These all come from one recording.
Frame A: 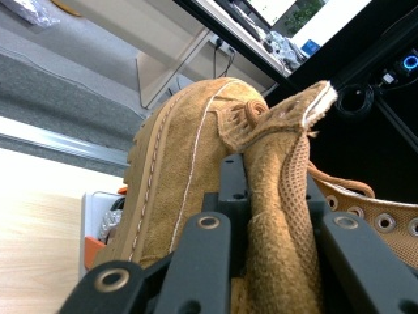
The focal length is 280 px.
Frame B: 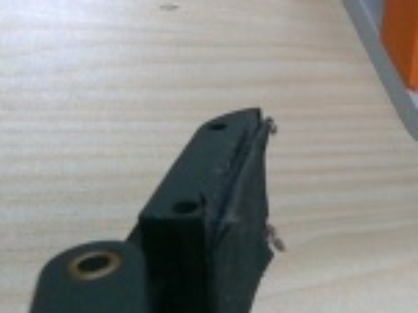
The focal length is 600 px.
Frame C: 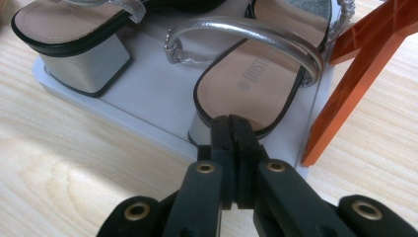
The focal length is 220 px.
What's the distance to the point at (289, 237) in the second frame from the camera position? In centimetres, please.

20.7

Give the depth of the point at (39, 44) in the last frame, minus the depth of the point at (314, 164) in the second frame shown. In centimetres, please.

-10.4

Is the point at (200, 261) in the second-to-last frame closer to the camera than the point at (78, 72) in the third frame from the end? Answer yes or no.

Yes.

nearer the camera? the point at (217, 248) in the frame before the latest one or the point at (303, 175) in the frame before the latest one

point at (217, 248) in the frame before the latest one

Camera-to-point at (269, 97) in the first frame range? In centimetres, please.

133.6

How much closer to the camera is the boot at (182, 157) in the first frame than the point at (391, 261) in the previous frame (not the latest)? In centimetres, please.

5.1

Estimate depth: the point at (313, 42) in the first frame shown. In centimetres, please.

171.3

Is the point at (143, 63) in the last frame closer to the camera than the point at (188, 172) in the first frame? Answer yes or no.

No.

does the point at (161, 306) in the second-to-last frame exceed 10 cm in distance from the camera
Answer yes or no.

No.

